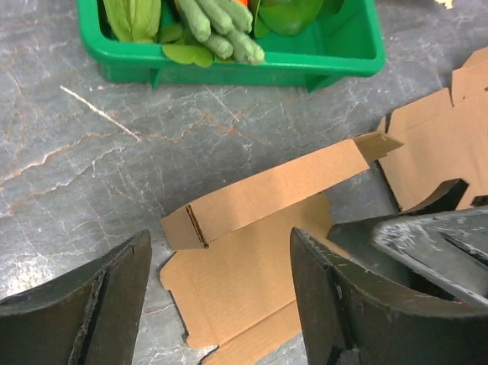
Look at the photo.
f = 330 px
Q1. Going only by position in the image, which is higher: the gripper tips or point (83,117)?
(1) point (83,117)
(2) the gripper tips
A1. (1)

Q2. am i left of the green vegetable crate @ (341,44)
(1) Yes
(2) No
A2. (1)

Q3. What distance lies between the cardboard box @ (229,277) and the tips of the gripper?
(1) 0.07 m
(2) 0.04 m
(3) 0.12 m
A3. (3)

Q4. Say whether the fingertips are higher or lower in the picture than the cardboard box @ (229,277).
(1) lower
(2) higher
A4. (2)

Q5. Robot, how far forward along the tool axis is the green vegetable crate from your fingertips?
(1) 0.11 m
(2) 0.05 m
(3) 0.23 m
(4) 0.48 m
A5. (3)

